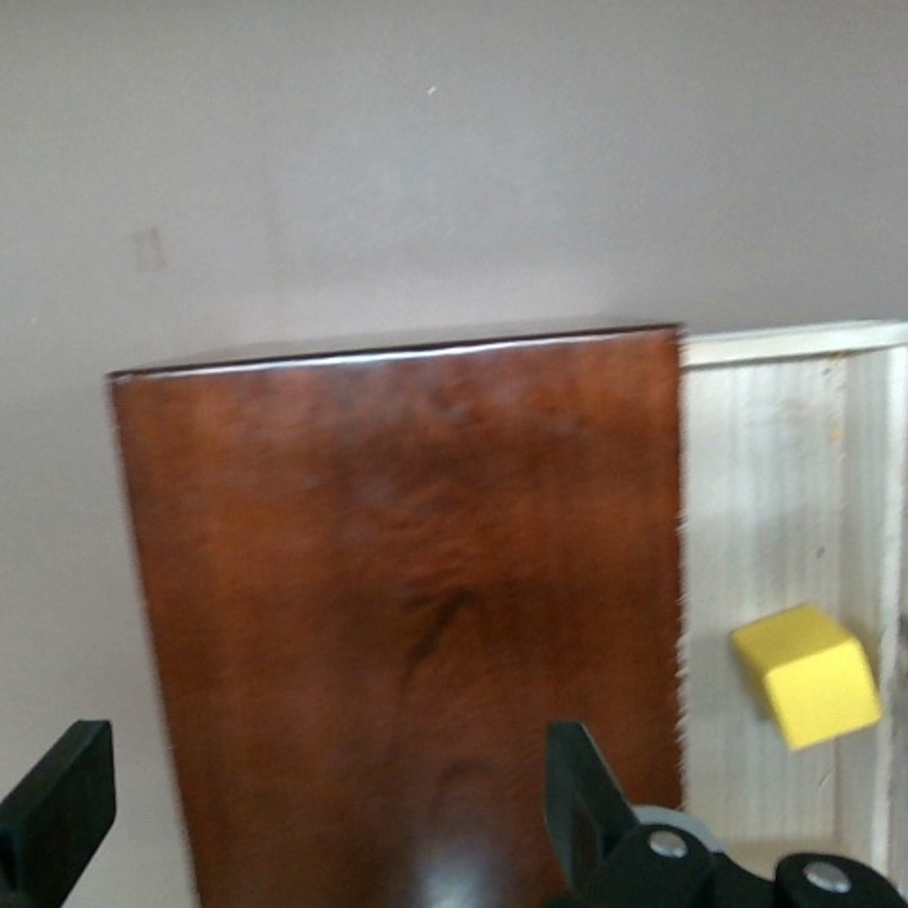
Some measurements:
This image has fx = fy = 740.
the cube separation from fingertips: 0.31 m
